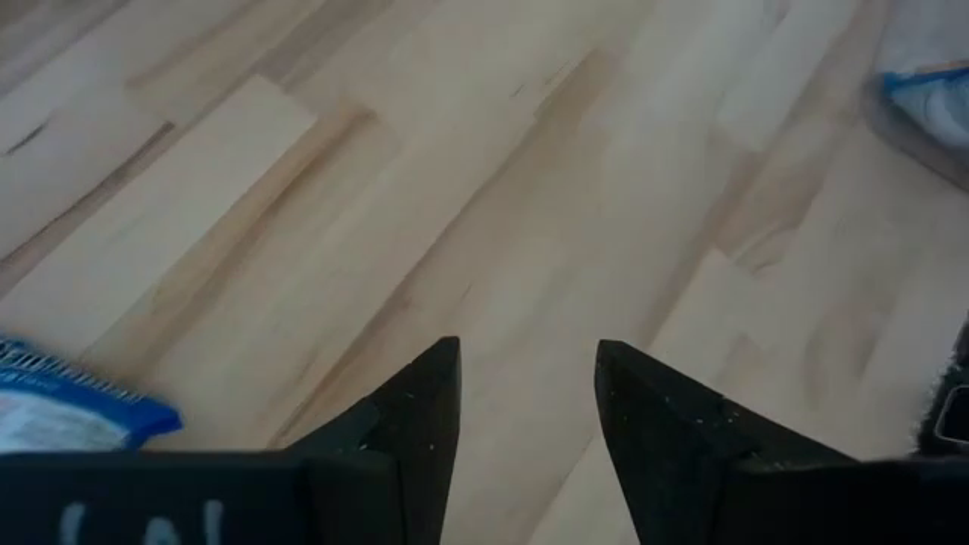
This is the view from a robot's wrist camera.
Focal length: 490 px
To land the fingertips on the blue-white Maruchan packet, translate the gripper 18.3 cm left, 6.4 cm down and 7.1 cm forward.
